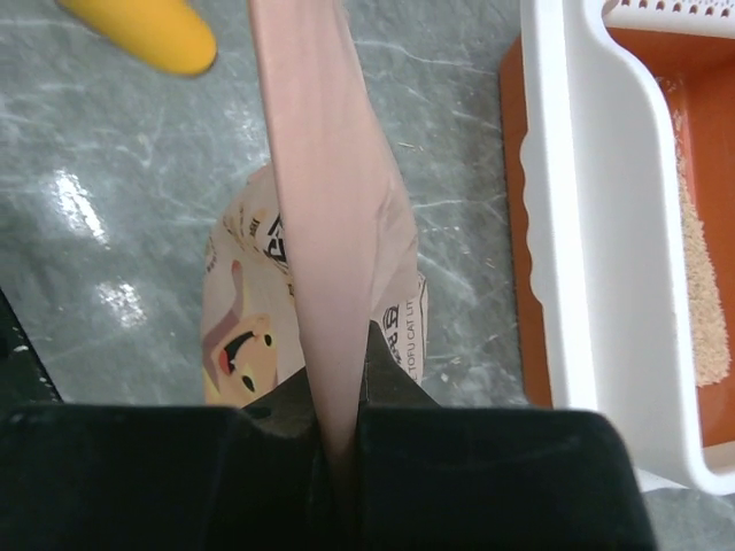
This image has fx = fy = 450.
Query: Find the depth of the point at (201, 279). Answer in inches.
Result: 13.1 inches
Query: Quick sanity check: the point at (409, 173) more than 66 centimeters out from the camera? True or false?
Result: false
